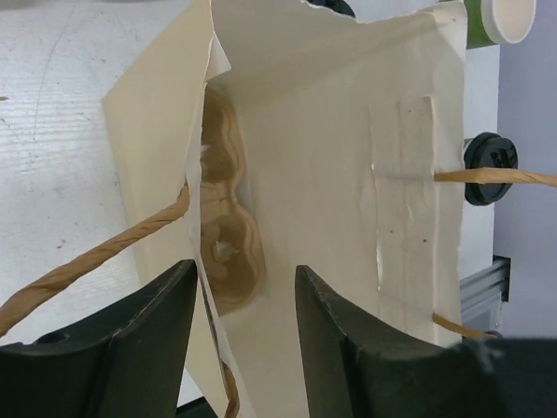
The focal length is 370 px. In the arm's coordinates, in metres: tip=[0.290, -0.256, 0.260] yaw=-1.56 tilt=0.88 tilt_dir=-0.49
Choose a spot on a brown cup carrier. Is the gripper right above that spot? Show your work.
Brown cup carrier: pixel (230, 233)
Spot straight below the gripper: (135, 217)
Gap right in the picture ≈ 0.088 m
Gap up in the picture ≈ -0.019 m
Picture right, in the arm's axes = (cos(yaw), sin(yaw)) = (cos(-1.56), sin(-1.56)) = (0.011, -1.000)
Picture up, in the arm's axes = (-sin(yaw), cos(yaw)) = (1.000, 0.011)
Move = gap right · picture right + gap up · picture up = 0.088 · (0.011, -1.000) + (-0.019) · (1.000, 0.011) = (-0.018, -0.088) m
New position = tip + move = (0.290, -0.256) + (-0.018, -0.088) = (0.272, -0.344) m
Distance to move = √((-0.018)² + (-0.088)²) = 0.090 m
Lined up (within 0.02 m)? 0.090 ≥ 0.02, so no
